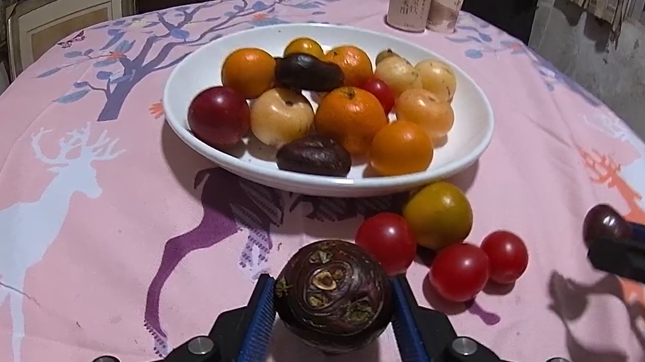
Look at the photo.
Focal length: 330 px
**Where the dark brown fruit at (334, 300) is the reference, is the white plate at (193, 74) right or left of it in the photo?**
Left.

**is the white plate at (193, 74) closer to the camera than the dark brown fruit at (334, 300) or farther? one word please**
Farther.

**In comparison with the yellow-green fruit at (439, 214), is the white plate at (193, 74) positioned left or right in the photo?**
Left.

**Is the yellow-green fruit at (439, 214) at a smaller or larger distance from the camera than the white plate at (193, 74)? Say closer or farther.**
Closer.

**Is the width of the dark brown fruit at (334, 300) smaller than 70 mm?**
Yep.

